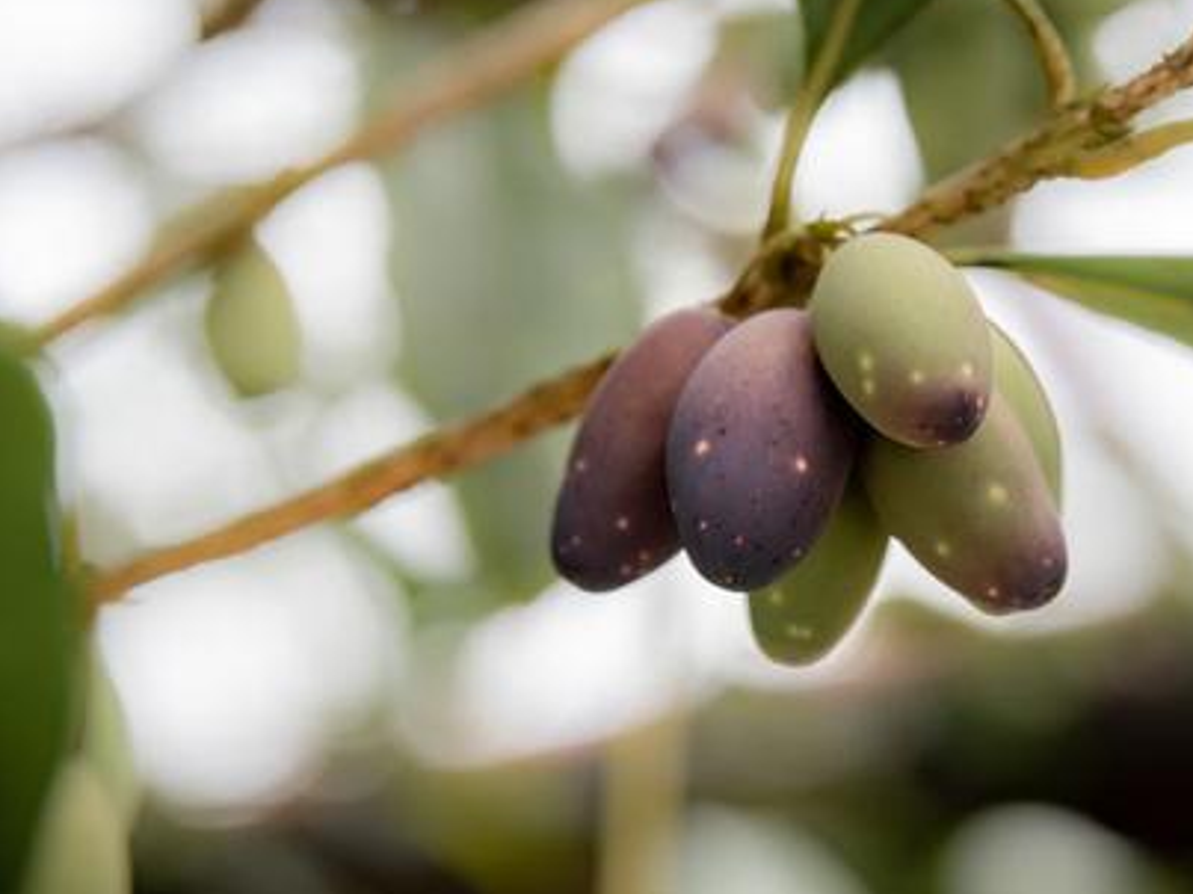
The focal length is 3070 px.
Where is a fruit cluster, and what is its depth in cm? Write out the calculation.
Pixel: (821, 454)
Edge pixels: (566, 478), (1058, 424)
Size in the image = sqrt((1058 - 566)^2 + (478 - 424)^2) = 495 px
True size: about 3.4 cm
Depth = focal length * true size / size in the image = 3070 * 3.4 / 495 = 21.1 cm
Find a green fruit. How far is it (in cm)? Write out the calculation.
Pixel: (975, 513)
Edge pixels: (877, 439), (1061, 584)
Size in the image = sqrt((1061 - 877)^2 + (584 - 439)^2) = 234 px
True size: about 1.6 cm
Depth = focal length * true size / size in the image = 3070 * 1.6 / 234 = 21.0 cm
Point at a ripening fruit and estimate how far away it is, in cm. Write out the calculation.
Pixel: (629, 457)
Edge pixels: (587, 590), (676, 312)
Size in the image = sqrt((676 - 587)^2 + (590 - 312)^2) = 292 px
True size: about 2.1 cm
Depth = focal length * true size / size in the image = 3070 * 2.1 / 292 = 22.1 cm
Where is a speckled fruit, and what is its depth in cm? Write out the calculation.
Pixel: (756, 451)
Edge pixels: (738, 587), (780, 309)
Size in the image = sqrt((780 - 738)^2 + (587 - 309)^2) = 281 px
True size: about 1.9 cm
Depth = focal length * true size / size in the image = 3070 * 1.9 / 281 = 20.8 cm
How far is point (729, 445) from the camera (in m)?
0.206
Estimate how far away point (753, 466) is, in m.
0.205
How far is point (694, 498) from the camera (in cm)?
20.7
